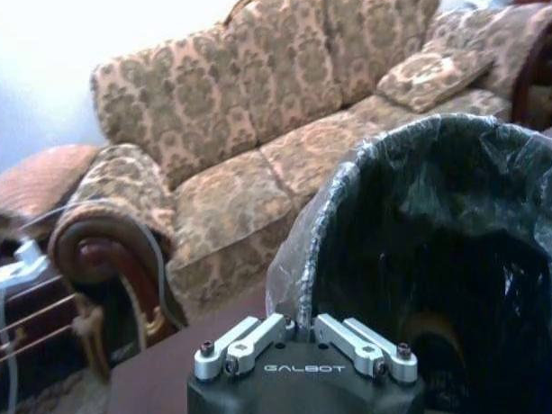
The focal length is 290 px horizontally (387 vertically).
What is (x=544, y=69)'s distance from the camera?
1.404m

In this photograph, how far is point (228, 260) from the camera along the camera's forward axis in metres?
1.148

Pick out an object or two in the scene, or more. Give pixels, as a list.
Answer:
- black trash bin (438, 255)

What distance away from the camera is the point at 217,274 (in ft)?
3.781

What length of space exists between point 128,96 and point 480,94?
1723 millimetres

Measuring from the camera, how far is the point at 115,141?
4.880ft

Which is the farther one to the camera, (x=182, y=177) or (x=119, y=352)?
(x=182, y=177)

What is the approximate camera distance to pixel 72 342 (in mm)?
1243

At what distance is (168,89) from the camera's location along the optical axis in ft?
4.922

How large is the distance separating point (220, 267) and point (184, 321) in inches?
9.61

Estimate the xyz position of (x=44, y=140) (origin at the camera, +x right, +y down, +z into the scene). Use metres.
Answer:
(-1.311, -0.281, 1.664)

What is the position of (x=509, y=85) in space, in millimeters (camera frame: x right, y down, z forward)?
(1081, -424, 1334)

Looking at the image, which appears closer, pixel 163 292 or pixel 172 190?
pixel 163 292

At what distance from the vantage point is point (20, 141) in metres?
1.634

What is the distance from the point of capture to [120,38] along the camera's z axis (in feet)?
5.352

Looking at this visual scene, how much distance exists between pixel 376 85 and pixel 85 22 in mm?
1630

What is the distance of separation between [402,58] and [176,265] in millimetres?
1550

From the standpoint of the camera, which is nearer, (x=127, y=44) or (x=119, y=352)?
(x=119, y=352)
